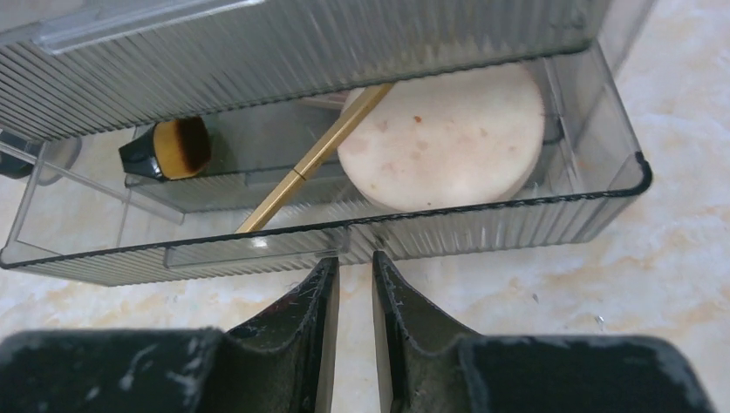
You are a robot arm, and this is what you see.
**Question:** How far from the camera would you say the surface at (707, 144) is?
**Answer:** Approximately 19.6 cm.

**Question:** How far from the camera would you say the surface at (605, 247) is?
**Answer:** Approximately 19.2 cm.

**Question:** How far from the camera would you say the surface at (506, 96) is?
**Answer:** Approximately 15.9 cm.

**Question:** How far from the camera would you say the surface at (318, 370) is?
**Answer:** Approximately 7.1 cm.

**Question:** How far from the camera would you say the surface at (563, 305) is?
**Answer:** Approximately 18.8 cm.

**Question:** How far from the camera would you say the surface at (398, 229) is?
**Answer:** Approximately 15.0 cm.

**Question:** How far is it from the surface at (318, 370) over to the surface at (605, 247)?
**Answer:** It comes to 17.9 cm.

